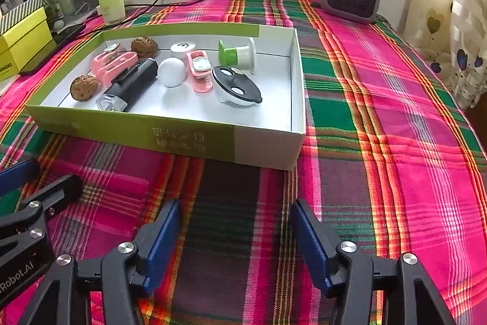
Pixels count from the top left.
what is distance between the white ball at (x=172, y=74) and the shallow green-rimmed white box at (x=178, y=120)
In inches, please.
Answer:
3
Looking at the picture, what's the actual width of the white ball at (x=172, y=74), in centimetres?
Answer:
3
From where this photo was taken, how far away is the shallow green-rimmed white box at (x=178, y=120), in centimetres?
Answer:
12
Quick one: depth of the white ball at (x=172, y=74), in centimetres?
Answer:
18
